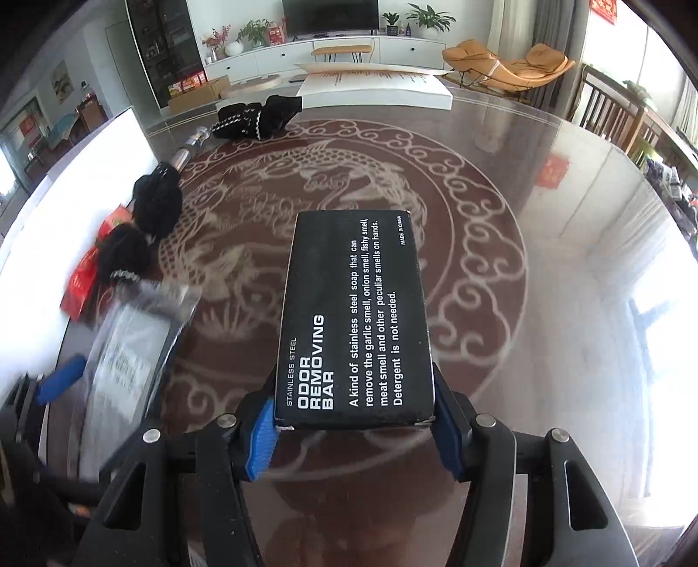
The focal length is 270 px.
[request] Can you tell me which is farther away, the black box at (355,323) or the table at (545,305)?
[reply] The table lies farther out.
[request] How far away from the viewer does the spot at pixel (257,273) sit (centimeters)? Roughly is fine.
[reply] Around 16 cm.
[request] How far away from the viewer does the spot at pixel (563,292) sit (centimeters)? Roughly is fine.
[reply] About 14 cm.
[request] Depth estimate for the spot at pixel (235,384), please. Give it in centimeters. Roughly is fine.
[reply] The depth is 13 cm.
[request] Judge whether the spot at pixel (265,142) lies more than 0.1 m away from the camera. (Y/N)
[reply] Y
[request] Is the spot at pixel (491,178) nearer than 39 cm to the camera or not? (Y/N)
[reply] Y
